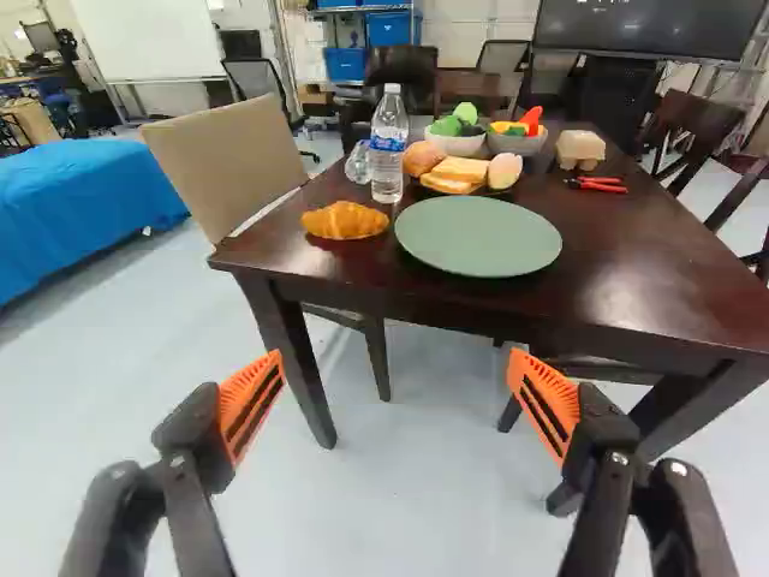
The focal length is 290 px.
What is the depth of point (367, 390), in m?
1.031
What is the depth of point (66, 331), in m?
1.253
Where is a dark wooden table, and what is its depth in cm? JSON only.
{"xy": [624, 271], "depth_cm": 39.5}
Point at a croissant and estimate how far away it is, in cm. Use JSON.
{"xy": [344, 220], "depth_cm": 44.7}
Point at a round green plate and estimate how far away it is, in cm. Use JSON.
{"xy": [477, 237], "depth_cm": 45.9}
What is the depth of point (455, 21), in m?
3.239
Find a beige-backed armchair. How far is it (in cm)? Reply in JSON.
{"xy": [230, 161], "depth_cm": 73.5}
